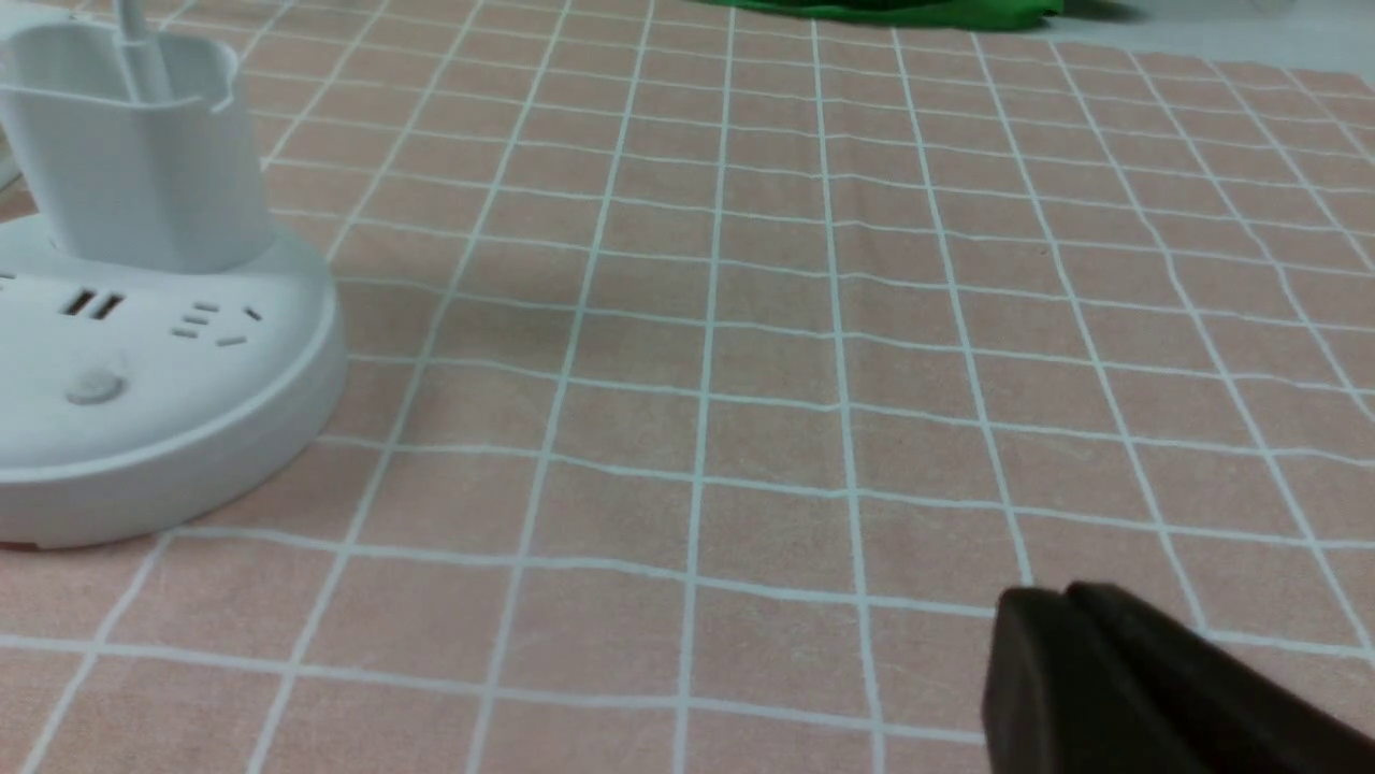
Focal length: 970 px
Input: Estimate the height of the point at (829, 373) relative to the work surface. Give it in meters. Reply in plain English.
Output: Its height is 0.000 metres.
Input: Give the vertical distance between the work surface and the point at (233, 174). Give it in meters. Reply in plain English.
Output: Its height is 0.060 metres.
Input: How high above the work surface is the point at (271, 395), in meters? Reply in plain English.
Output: Its height is 0.026 metres.
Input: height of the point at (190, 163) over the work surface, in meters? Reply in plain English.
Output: It's 0.068 metres up.
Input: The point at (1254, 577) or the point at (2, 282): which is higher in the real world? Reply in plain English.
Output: The point at (2, 282) is higher.
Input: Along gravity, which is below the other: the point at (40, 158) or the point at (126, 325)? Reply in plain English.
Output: It's the point at (126, 325).
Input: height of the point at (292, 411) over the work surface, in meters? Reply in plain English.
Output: Its height is 0.016 metres.
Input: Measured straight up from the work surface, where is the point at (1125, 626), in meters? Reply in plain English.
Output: It's 0.150 metres up.
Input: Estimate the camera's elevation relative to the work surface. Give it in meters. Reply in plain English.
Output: It's 0.222 metres up.
